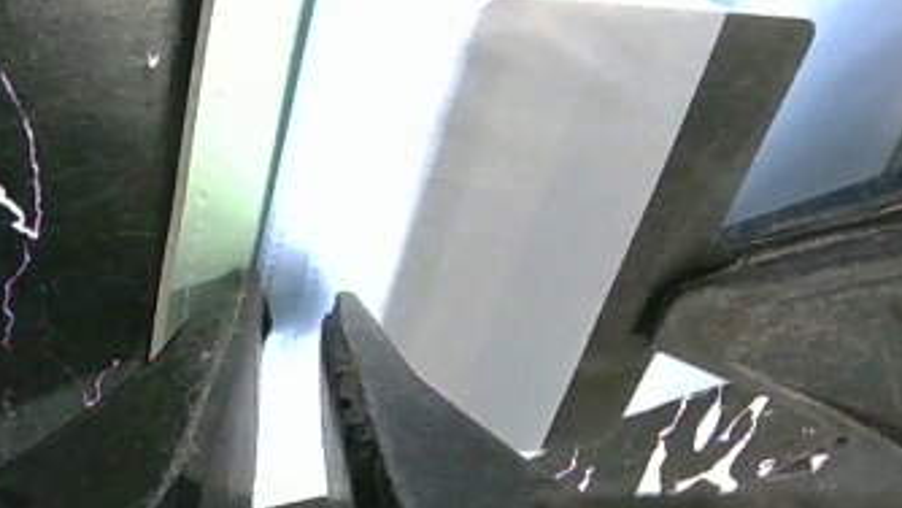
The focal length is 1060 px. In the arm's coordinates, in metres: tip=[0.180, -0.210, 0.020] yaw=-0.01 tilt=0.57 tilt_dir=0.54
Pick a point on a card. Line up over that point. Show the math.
Card: pixel (590, 198)
Spot straight below the gripper: (280, 302)
Offset right in the image ≈ 0.050 m
Offset up in the image ≈ 0.006 m
Image right, in the arm's axes = (cos(yaw), sin(yaw)) = (cos(-0.01), sin(-0.01)) = (1.000, -0.010)
Image up, in the arm's axes = (-sin(yaw), cos(yaw)) = (0.010, 1.000)
Move = offset right · image right + offset up · image up = 0.050 · (1.000, -0.010) + 0.006 · (0.010, 1.000) = (0.050, 0.005) m
New position = tip + move = (0.180, -0.210) + (0.050, 0.005) = (0.230, -0.205) m
Distance to move = √(0.050² + 0.005²) = 0.050 m
Lined up before the move (within 0.02 m)? 0.050 ≥ 0.02, so no
